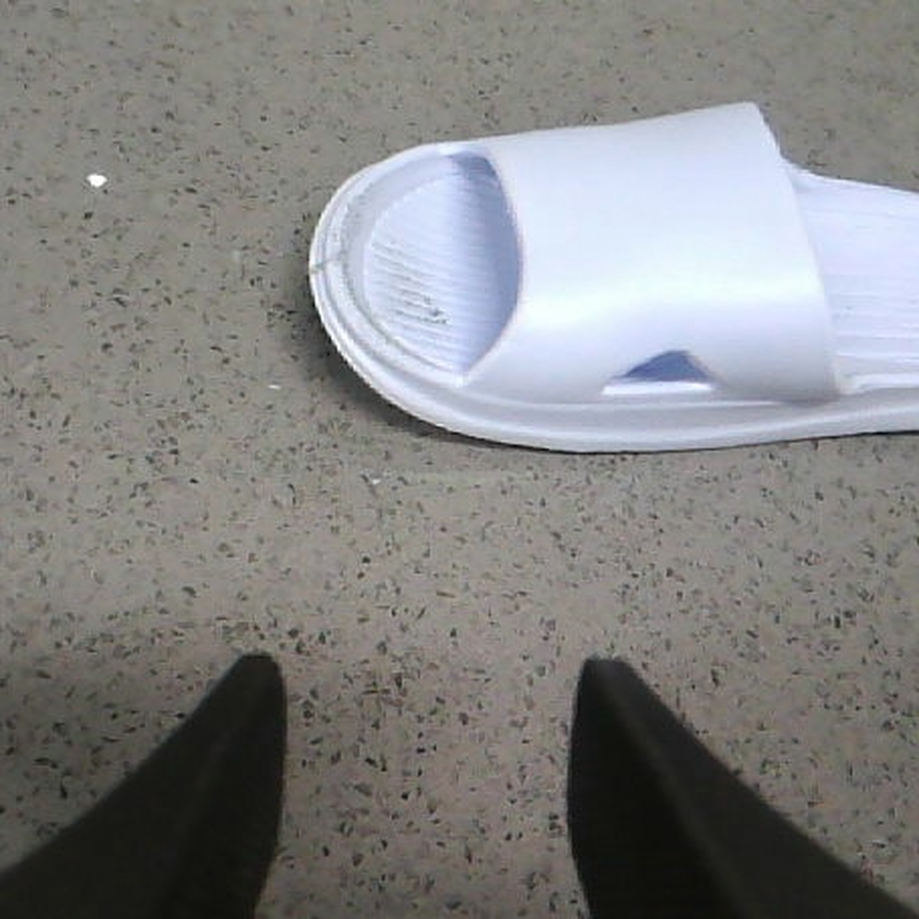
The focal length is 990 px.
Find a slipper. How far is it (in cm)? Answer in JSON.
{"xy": [641, 283], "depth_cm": 24.9}
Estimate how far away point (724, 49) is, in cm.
38.3
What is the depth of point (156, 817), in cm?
7.7
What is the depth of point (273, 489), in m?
0.250
